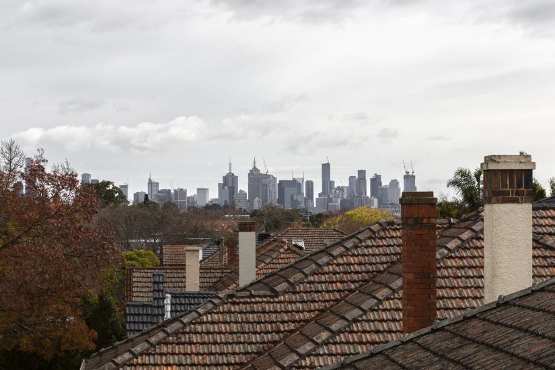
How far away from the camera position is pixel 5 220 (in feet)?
78.3

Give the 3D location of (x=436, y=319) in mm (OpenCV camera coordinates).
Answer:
(1925, 1627, 8172)

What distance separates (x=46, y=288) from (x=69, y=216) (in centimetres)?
277

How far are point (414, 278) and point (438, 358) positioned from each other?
311 cm

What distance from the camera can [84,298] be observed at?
31.1 m

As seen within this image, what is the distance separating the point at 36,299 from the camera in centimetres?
2220

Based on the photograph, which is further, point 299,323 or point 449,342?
point 299,323

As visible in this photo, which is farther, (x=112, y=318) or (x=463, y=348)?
(x=112, y=318)

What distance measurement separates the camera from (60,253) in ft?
75.3

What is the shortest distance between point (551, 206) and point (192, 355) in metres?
6.70

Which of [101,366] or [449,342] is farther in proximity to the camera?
[101,366]

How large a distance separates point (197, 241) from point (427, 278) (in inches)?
2551

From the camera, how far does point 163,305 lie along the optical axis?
52.1 feet

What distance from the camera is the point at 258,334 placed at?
33.7 ft

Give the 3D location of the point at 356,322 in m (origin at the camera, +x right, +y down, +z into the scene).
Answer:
(1.09, 1.90, 9.30)

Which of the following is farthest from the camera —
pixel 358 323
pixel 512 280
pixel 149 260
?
pixel 149 260

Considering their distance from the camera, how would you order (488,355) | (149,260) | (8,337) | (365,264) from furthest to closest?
(149,260) > (8,337) > (365,264) > (488,355)

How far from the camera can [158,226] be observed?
76125mm

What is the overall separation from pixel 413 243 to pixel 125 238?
2714 inches

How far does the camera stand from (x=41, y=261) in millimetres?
22641

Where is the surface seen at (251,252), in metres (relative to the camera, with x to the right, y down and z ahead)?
(-0.55, 1.43, 14.26)

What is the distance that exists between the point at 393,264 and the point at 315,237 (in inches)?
972

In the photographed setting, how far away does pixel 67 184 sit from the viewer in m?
24.1
